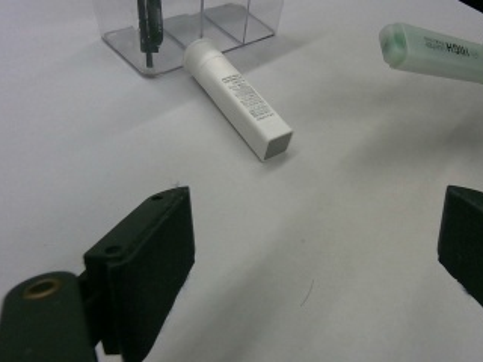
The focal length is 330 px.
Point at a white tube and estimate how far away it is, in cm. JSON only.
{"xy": [266, 131], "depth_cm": 18.0}
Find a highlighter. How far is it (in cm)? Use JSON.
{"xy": [423, 52], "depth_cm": 17.7}
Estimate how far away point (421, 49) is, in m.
0.18
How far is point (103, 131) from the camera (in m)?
0.18
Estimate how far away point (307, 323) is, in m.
0.14
